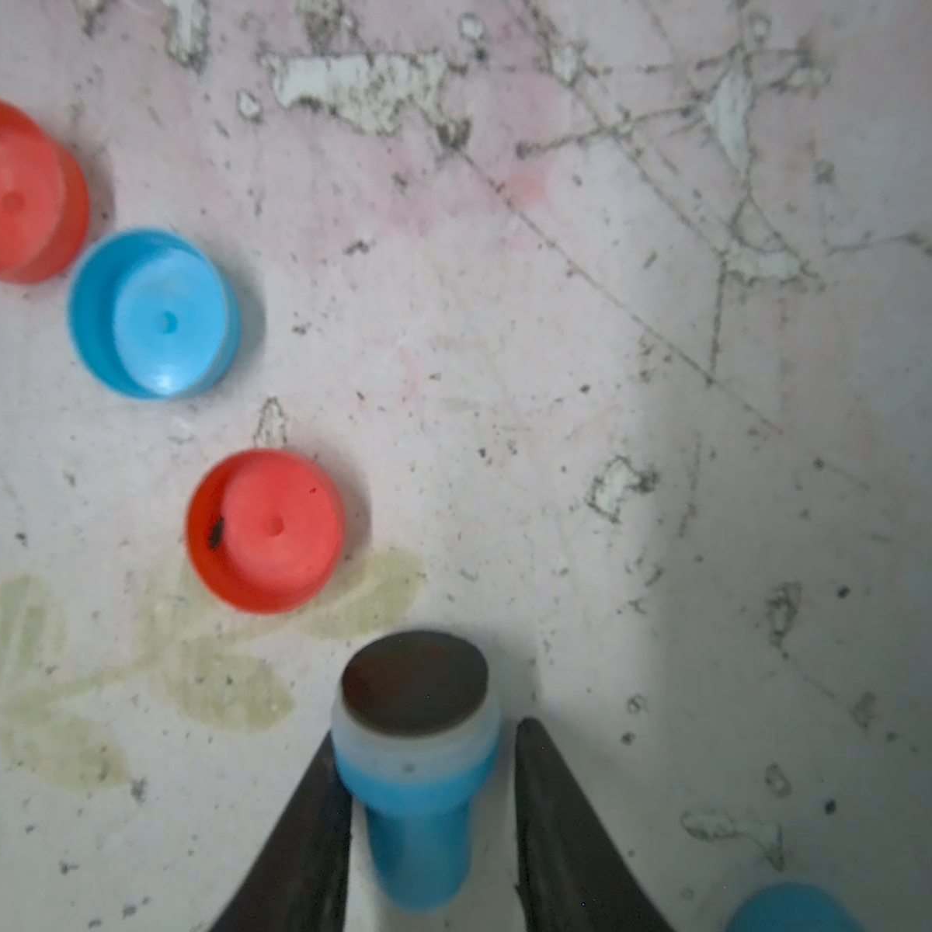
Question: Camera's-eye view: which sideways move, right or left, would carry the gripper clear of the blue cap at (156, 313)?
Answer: right

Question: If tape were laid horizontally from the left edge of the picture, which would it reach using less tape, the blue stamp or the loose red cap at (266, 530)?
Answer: the loose red cap

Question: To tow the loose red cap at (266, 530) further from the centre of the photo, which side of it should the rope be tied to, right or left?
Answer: left

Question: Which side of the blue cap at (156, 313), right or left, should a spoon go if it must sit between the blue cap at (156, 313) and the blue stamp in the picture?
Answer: right

